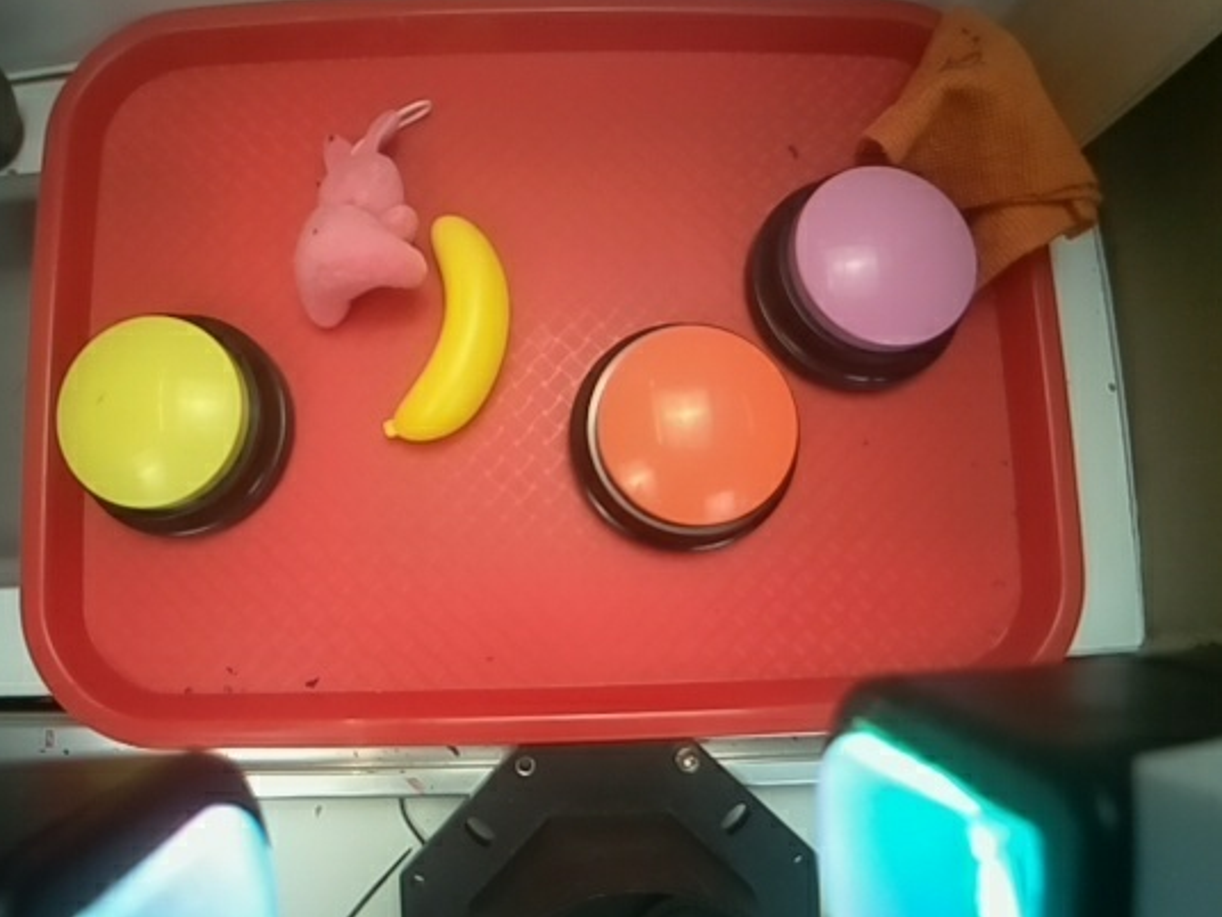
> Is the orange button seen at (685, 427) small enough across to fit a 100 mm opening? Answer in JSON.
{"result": true}
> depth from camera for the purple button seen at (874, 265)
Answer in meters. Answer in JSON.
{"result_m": 0.266}
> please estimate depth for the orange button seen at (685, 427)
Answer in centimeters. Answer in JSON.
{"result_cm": 26.2}
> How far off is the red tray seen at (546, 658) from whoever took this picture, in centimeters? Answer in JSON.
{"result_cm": 28.9}
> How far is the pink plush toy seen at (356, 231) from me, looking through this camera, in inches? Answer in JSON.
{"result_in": 10.5}
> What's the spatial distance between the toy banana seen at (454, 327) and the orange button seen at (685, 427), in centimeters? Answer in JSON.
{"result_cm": 9.4}
